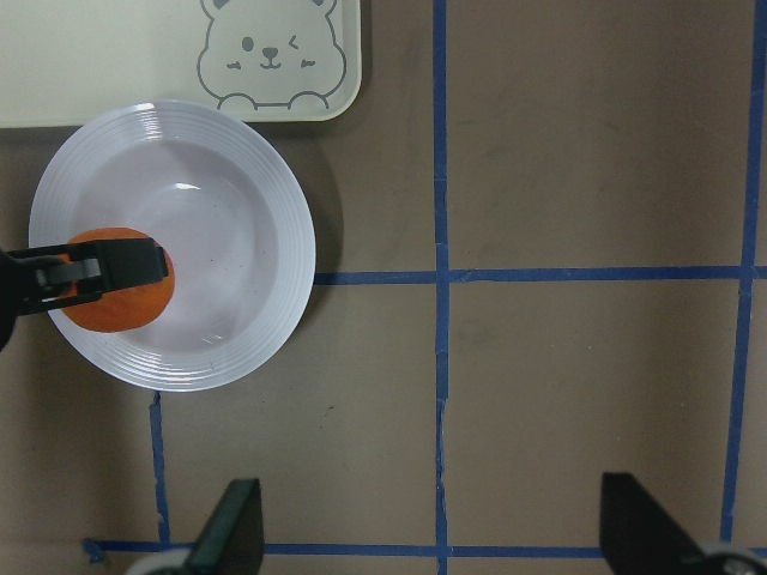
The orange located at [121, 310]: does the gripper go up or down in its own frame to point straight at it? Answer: For pointing at the orange located at [121, 310], the required vertical shift in the end effector's frame is up.
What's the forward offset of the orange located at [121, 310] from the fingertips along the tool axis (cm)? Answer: Approximately 20.7 centimetres.
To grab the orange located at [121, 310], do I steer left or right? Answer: Left for the orange located at [121, 310].
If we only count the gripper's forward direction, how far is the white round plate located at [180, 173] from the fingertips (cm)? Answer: Close to 28.6 centimetres.
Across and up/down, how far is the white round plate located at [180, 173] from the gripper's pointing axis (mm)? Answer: Go 174 millimetres to the left and 122 millimetres up.
